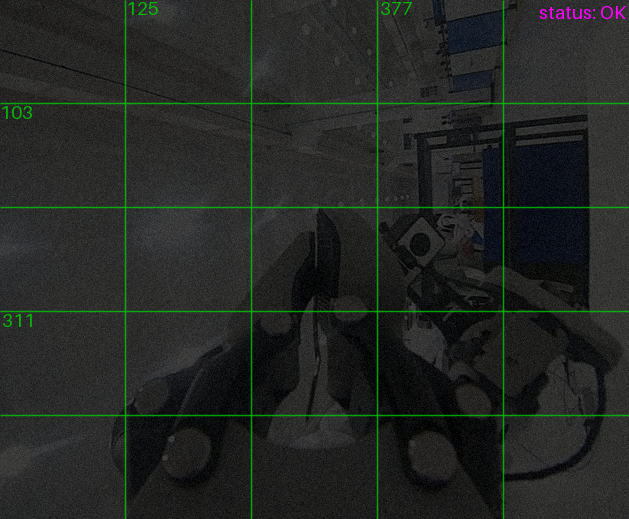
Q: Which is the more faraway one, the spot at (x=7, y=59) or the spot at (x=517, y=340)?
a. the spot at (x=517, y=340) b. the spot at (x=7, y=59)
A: b
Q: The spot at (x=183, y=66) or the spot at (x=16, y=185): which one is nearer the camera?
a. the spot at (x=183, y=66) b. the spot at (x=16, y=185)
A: b
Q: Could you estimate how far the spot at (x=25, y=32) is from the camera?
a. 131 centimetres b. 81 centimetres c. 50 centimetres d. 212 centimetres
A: d
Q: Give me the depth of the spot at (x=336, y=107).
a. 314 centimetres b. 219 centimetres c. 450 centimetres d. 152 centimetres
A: c
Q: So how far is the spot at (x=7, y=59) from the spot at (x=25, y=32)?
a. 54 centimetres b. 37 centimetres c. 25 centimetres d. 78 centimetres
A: b
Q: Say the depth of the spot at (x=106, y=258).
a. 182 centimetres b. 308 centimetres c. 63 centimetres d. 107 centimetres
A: b
